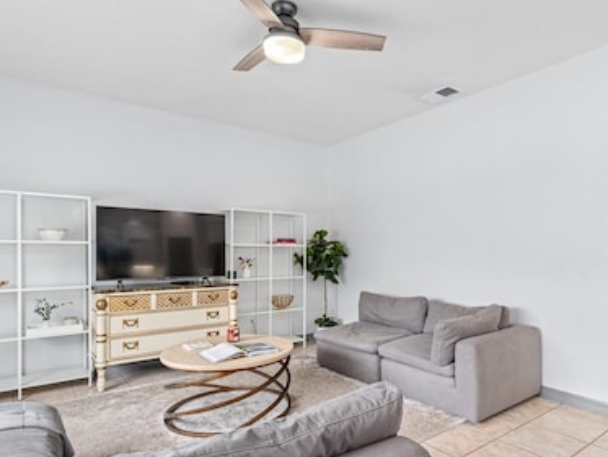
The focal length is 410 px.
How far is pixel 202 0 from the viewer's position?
2.84 m

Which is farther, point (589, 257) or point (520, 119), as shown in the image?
point (520, 119)

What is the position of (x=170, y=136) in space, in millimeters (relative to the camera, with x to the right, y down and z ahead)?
(-1458, -1010, 5021)

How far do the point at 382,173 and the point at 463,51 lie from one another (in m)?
2.11

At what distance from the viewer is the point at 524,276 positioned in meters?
3.47

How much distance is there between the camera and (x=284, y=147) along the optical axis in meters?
5.86

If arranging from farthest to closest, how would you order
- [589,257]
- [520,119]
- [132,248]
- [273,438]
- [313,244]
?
[313,244]
[132,248]
[520,119]
[589,257]
[273,438]

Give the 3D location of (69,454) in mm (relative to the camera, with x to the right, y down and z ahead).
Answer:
(-1111, 1097, 2068)

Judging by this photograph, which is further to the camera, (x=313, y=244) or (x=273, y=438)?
(x=313, y=244)

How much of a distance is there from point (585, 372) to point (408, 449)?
103 inches

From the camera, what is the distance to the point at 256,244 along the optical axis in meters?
5.28

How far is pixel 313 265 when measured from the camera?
567 centimetres

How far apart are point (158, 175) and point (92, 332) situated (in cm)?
179

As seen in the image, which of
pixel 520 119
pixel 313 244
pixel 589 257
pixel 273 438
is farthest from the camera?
pixel 313 244

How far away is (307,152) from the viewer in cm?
607

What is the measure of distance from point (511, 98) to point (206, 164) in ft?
11.3

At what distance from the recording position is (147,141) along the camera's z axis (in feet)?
16.0

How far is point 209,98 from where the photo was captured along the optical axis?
456cm

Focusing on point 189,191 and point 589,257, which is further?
point 189,191

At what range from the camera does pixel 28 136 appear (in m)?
4.34

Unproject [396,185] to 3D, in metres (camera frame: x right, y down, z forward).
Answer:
(1.16, -0.51, 4.96)

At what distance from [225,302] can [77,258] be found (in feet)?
4.92

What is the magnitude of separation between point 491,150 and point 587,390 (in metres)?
2.26
